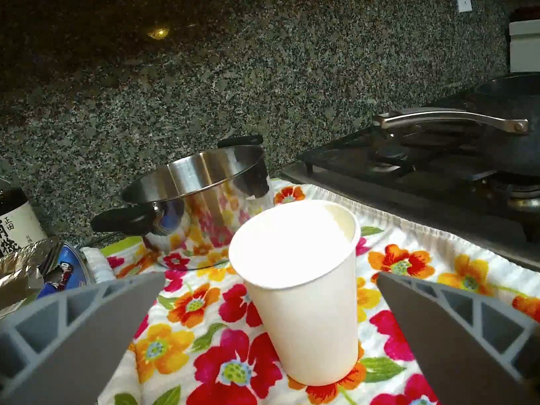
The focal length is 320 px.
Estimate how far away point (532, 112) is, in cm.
30.1
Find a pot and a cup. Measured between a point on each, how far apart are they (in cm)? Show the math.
Pot: at (189, 206), depth ≈ 33.5 cm
Cup: at (303, 299), depth ≈ 16.8 cm
Difference across the image ≈ 11.1 cm
Depth difference = 33.5 - 16.8 = 16.7 cm
Distance = √(difference across the image² + depth difference²) = √(11.1² + 16.7²) = 20.1 cm
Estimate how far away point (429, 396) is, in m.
0.180
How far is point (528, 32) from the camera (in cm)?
91.6
